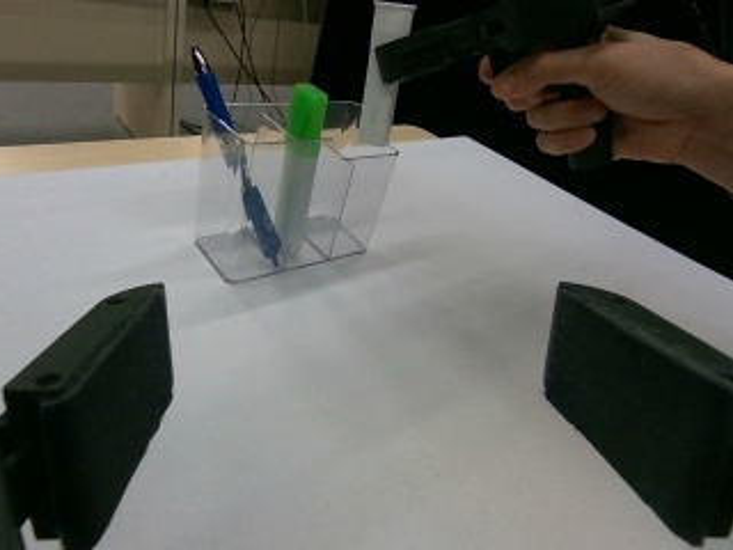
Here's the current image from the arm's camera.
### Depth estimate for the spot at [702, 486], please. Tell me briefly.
Roughly 7.1 centimeters.

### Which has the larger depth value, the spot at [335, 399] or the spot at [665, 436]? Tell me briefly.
My answer is the spot at [335, 399].

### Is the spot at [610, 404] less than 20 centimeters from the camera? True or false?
true

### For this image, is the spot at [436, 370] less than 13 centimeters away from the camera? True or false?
false

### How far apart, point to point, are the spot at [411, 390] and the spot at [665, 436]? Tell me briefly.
I get 22.4 centimeters.

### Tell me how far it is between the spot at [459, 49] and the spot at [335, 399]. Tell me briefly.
It's about 21.0 centimeters.

